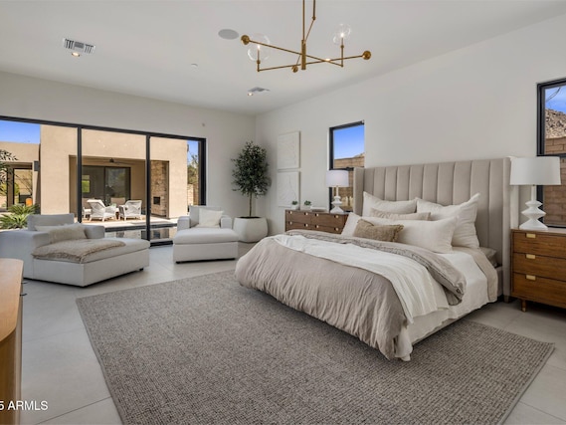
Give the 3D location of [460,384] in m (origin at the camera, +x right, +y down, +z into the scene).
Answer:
(1.05, 1.02, 1.87)

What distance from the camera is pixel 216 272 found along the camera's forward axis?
14.9 feet

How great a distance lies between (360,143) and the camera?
5.32m

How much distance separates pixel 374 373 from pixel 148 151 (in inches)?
240

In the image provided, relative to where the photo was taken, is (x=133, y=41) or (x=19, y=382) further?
(x=133, y=41)

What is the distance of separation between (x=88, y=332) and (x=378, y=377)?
226 cm

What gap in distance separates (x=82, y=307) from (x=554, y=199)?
4.96 metres

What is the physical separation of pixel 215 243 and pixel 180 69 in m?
2.66

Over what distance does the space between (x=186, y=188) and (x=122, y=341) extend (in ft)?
16.7

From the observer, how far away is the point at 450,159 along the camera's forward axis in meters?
4.05

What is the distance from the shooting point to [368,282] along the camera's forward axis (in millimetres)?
2257

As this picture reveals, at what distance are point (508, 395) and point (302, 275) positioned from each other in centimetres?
159

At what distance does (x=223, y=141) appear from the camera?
7.30 m

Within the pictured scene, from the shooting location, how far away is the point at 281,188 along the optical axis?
6.94 meters

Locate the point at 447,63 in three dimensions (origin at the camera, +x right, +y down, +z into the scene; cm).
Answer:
(211, -192, 407)

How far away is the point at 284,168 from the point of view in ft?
22.3

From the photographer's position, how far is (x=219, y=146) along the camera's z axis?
7.25 meters

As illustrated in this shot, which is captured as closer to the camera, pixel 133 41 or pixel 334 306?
pixel 334 306

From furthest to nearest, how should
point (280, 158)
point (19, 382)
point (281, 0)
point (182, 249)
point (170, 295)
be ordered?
point (280, 158) → point (182, 249) → point (170, 295) → point (281, 0) → point (19, 382)

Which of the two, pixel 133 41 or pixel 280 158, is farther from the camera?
pixel 280 158

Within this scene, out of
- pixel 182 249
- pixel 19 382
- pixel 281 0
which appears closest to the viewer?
pixel 19 382

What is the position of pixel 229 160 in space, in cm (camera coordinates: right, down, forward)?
(-122, -118, 740)

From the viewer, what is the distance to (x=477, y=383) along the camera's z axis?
188cm
